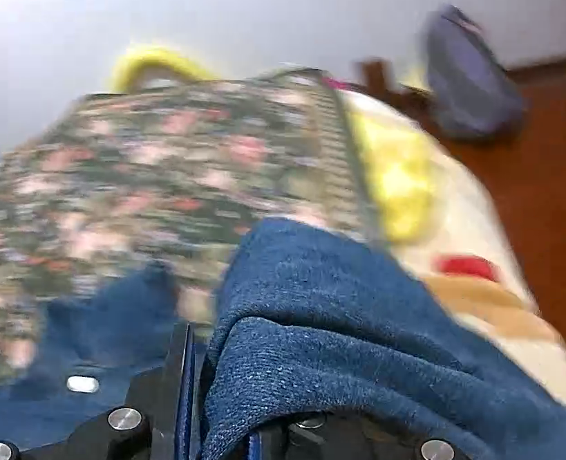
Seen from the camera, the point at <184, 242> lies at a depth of 42.4 cm.
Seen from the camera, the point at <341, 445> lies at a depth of 6.9 cm.
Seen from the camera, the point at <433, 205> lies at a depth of 48.2 cm.
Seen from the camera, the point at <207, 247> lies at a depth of 41.5 cm.
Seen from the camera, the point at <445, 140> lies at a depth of 141.4 cm.
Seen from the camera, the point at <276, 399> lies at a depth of 7.7 cm.
